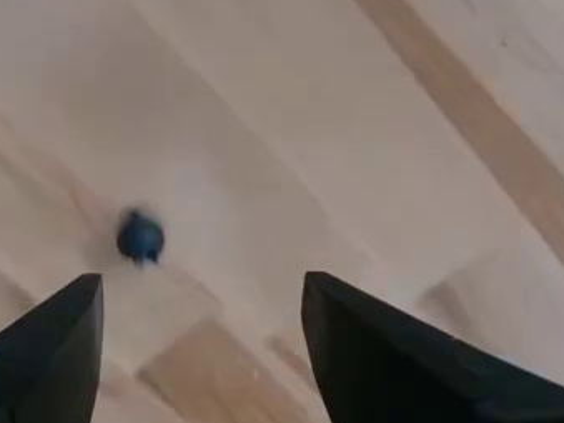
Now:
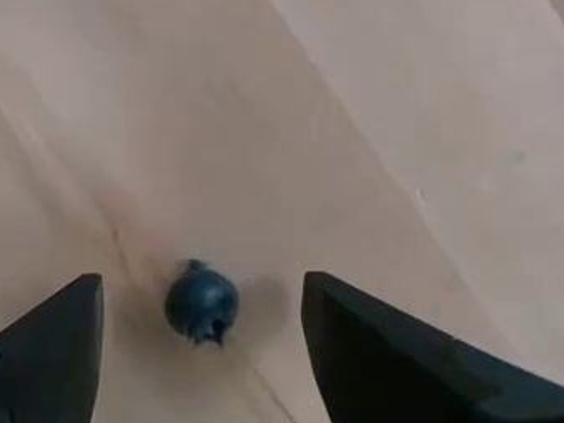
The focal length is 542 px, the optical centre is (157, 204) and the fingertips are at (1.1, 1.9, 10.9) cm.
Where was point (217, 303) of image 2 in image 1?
[150, 238]
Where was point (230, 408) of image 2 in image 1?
[171, 297]
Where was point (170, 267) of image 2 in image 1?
[117, 218]
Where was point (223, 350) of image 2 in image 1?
[158, 264]
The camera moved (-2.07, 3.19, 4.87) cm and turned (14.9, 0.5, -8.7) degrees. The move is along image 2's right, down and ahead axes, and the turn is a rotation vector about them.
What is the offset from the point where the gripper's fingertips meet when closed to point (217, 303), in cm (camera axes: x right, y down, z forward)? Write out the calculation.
In image 1: (150, 238)
Lens distortion: small
Without the rotation = (150, 238) rotated by (-14.9, -0.5, 8.7) degrees = (128, 383)
Disparity in x = 128 − 217 = -89 px
Pixels from centre = 128 − 157 = -29 px
Depth = (focal length × move right − pixels from centre × move ahead) ÷ disparity = (542 × (-2.07) − (-29) × 4.87) ÷ (-89) = (-1121.94 − (-141.23)) ÷ (-89) = -980.71 ÷ (-89) = 11.0 cm
Right of the camera = (x − centre x) × depth ÷ focal length = (217 − 157) × 11.0 ÷ 542 = 1.2 cm
Down from the camera = (y − centre y) × depth ÷ focal length = (303 − 204) × 11.0 ÷ 542 = 2.0 cm
Offset = (right, down, depth) − fingertips = (1.2, 2.0, 11.0) − (1.1, 1.9, 10.9) = (0.1, 0.1, 0.1) cm
Would the fingertips close on that exact spot? yes
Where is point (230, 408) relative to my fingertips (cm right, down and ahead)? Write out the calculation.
In image 1: (171, 297)
Lens distortion: small
Without the rotation = (171, 297) rotated by (-14.9, -0.5, 8.7) degrees = (140, 453)
Disparity in x = 140 − 230 = -90 px
Pixels from centre = 140 − 157 = -17 px
Depth = (focal length × move right − pixels from centre × move ahead) ÷ disparity = (542 × (-2.07) − (-17) × 4.87) ÷ (-90) = (-1121.94 − (-82.79)) ÷ (-90) = -1039.15 ÷ (-90) = 11.5 cm
Right of the camera = (x − centre x) × depth ÷ focal length = (230 − 157) × 11.5 ÷ 542 = 1.5 cm
Down from the camera = (y − centre y) × depth ÷ focal length = (408 − 204) × 11.5 ÷ 542 = 4.3 cm
Offset = (right, down, depth) − fingertips = (1.5, 4.3, 11.5) − (1.1, 1.9, 10.9) = (0.4, 2.4, 0.6) cm
Would the fingertips close on that exact spot? no
